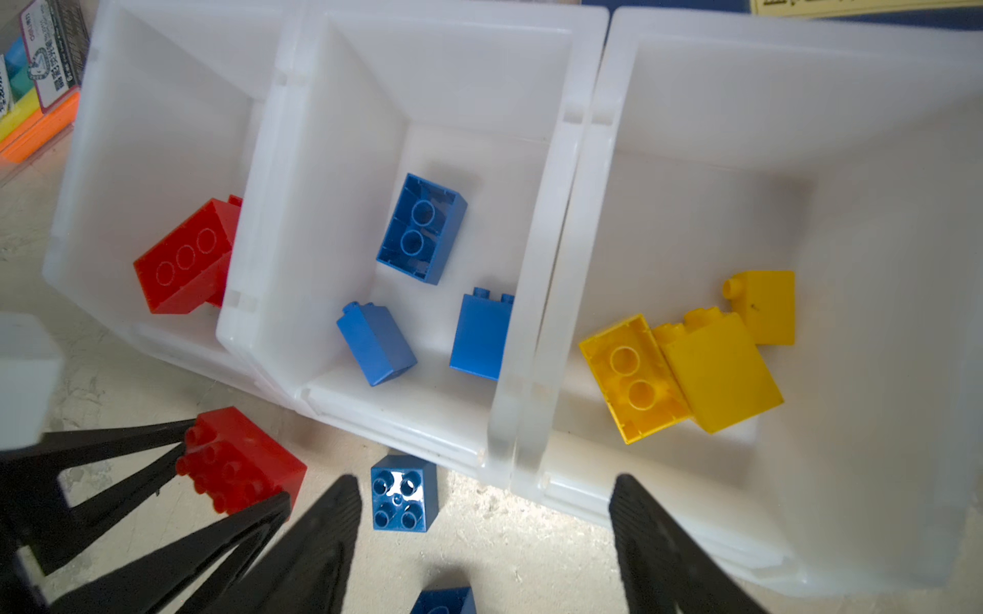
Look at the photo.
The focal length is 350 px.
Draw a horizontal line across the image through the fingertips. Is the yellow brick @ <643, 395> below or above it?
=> above
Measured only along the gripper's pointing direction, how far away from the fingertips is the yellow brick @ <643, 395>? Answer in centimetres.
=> roughly 6.2 cm
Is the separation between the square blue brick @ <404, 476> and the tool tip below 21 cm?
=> yes
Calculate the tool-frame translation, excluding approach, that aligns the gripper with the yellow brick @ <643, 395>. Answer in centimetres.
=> right 7.4 cm, down 2.0 cm
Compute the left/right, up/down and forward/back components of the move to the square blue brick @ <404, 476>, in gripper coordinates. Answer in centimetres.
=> left 4.3 cm, down 7.7 cm, forward 6.8 cm
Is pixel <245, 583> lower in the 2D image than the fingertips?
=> yes
